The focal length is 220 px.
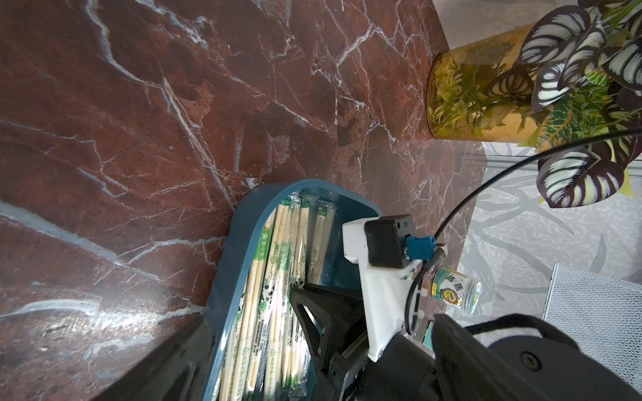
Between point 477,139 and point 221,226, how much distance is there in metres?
0.428

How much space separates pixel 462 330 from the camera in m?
0.080

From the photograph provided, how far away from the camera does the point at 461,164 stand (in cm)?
57.1

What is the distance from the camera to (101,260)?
0.471ft

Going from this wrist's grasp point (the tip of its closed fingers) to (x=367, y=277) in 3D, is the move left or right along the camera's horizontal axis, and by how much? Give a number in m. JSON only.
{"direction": "right", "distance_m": 0.034}

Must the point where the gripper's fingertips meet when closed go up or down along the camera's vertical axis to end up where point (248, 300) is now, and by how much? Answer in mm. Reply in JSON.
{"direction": "down", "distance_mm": 37}

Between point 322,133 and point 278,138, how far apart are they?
5.7 cm

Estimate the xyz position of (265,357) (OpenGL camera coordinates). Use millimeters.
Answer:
(-56, -154, -233)

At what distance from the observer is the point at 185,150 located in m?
0.165

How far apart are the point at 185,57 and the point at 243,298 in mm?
186

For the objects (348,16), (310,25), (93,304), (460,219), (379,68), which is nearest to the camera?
(93,304)

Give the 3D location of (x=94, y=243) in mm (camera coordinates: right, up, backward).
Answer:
(-141, -26, -140)

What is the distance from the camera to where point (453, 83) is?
1.198 feet

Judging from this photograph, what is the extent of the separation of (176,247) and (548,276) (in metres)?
0.885

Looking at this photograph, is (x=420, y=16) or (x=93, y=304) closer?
(x=93, y=304)

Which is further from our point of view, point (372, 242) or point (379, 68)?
point (379, 68)

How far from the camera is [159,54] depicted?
146 millimetres

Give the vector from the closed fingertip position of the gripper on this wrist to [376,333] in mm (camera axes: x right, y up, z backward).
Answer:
(40, -38, -63)

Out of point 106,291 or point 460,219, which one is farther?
point 460,219

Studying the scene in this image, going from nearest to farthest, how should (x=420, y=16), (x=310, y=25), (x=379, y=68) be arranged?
1. (x=310, y=25)
2. (x=379, y=68)
3. (x=420, y=16)

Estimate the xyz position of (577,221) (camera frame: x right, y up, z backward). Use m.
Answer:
(0.706, -0.055, -0.612)

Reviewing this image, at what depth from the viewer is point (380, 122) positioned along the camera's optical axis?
31.5cm

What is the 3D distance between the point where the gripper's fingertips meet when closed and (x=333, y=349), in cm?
9.9

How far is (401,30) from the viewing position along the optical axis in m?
0.313

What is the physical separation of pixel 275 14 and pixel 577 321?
82.1cm

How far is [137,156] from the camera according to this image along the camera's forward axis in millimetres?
147

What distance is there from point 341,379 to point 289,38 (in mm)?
257
